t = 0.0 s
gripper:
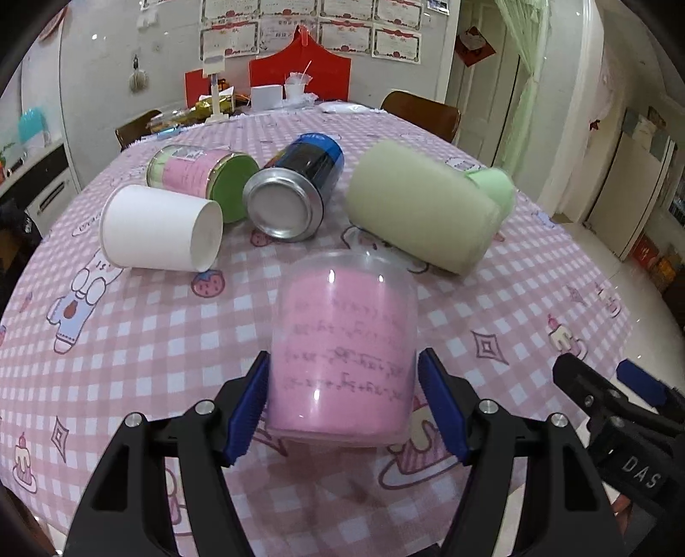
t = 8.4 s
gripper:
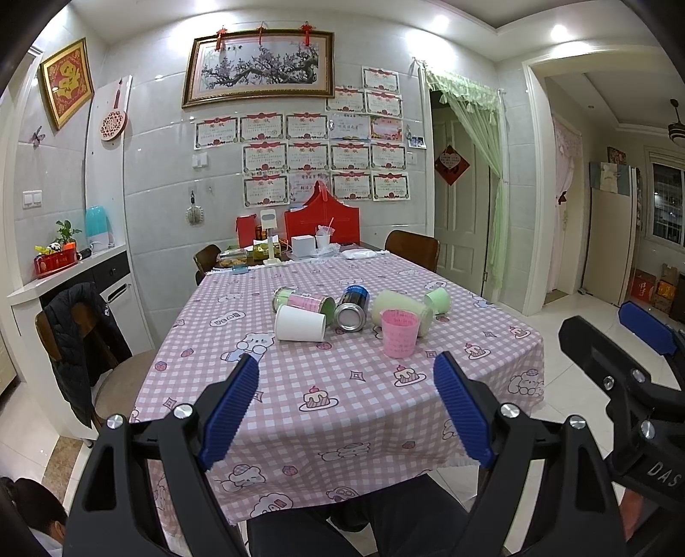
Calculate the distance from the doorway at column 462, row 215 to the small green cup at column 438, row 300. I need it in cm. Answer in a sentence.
The distance separating the doorway at column 462, row 215 and the small green cup at column 438, row 300 is roughly 222.5 cm.

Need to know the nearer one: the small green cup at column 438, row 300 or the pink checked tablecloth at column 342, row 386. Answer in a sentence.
Of the small green cup at column 438, row 300 and the pink checked tablecloth at column 342, row 386, the shallower in depth is the pink checked tablecloth.

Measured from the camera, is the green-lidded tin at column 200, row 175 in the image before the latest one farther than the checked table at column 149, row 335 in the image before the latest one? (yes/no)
Yes.

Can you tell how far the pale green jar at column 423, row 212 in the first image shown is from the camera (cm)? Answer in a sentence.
Along the camera's viewing axis, the pale green jar at column 423, row 212 in the first image shown is 15.7 cm out.

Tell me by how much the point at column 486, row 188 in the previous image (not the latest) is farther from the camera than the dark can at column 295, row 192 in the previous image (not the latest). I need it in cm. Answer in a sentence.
The extra depth of the point at column 486, row 188 in the previous image (not the latest) over the dark can at column 295, row 192 in the previous image (not the latest) is 5.8 cm.

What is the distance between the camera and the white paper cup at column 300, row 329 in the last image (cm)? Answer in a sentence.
The camera is separated from the white paper cup at column 300, row 329 in the last image by 47.5 cm.

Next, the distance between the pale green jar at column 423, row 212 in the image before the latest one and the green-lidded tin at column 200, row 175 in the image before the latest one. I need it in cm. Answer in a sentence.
Going straight from the pale green jar at column 423, row 212 in the image before the latest one to the green-lidded tin at column 200, row 175 in the image before the latest one covers 17.1 cm.

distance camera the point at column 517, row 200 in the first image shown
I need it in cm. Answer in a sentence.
As far as I can tell, the point at column 517, row 200 in the first image shown is 33.0 cm from the camera.

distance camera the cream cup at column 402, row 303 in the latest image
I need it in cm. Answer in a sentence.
The cream cup at column 402, row 303 in the latest image has a depth from the camera of 49.3 cm.

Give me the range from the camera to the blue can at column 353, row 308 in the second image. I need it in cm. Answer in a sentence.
The photo places the blue can at column 353, row 308 in the second image at a depth of 51.0 cm.

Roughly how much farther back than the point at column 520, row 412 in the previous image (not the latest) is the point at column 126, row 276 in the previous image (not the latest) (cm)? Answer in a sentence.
Relative to the point at column 520, row 412 in the previous image (not the latest), the point at column 126, row 276 in the previous image (not the latest) is further back by 5.0 cm.

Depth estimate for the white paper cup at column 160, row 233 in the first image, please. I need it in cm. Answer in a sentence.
The white paper cup at column 160, row 233 in the first image appears at a camera distance of 14.2 cm.

